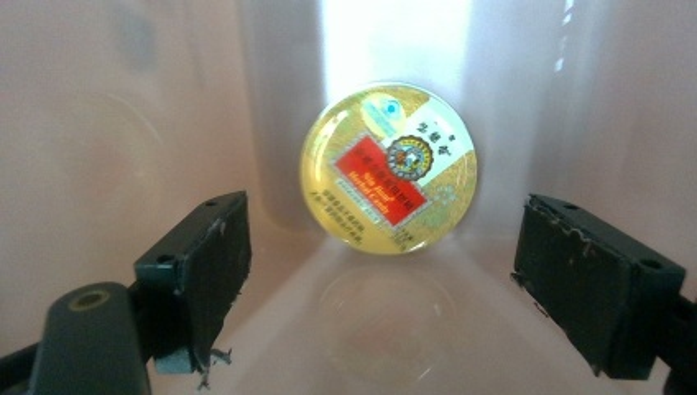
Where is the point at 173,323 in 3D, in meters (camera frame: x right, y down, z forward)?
(-0.034, 0.024, 0.069)

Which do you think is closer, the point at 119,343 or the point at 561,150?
the point at 119,343

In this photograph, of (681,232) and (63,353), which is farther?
(681,232)

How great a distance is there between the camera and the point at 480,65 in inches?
5.61

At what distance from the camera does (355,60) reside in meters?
0.148

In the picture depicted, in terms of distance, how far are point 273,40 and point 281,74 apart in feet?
0.046

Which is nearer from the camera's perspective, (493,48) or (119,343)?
(119,343)

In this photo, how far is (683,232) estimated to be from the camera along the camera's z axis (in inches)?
6.13

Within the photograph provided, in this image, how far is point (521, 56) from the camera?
14.0 centimetres

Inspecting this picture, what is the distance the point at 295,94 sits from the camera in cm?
15.7

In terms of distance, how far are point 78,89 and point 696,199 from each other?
0.915 feet

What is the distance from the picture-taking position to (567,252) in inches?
3.15

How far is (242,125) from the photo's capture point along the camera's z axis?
0.165 meters

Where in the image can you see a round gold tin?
[390,167]

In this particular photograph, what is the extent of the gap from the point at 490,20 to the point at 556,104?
0.044 metres

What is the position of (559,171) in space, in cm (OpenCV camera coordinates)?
(9.4, -1.2, 15.7)

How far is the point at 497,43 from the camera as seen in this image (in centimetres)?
13.8
